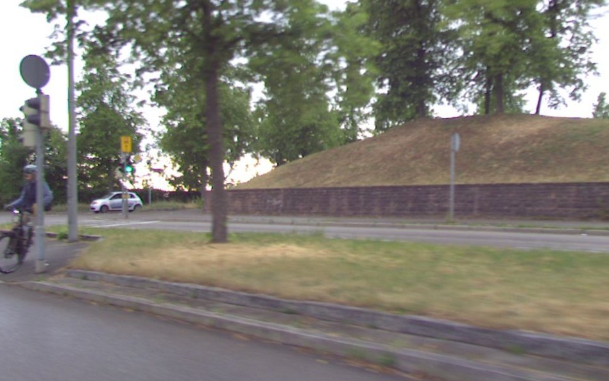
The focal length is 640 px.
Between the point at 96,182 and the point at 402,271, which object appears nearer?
the point at 402,271

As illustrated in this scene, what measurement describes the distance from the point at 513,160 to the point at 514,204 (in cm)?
408

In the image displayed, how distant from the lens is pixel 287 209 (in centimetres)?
2908

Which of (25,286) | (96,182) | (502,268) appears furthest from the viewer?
(96,182)

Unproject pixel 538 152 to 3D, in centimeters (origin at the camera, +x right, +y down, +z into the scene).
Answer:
(944, -147, 2500)

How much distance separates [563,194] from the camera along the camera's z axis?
20.5 metres

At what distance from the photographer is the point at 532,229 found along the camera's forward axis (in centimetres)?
1755

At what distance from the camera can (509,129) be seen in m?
28.4

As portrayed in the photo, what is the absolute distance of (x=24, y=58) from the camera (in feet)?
37.7

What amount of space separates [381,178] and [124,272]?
19.4 m

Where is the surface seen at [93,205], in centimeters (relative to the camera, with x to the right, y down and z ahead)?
(-1529, 106, 4867)

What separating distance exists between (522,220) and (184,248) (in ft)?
43.2

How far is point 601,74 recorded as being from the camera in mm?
34167

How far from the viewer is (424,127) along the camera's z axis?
3220cm

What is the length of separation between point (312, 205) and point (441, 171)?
578 cm

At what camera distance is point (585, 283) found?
6949mm

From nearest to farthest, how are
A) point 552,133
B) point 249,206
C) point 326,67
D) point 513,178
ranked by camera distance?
point 326,67 < point 513,178 < point 552,133 < point 249,206

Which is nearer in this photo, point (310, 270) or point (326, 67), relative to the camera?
point (310, 270)

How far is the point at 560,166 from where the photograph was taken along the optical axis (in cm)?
2325

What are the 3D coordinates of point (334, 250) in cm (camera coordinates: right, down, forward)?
(53, 101, 1111)

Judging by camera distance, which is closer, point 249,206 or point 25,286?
point 25,286

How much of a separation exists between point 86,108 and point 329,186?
2958 cm

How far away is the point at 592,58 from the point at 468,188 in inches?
661
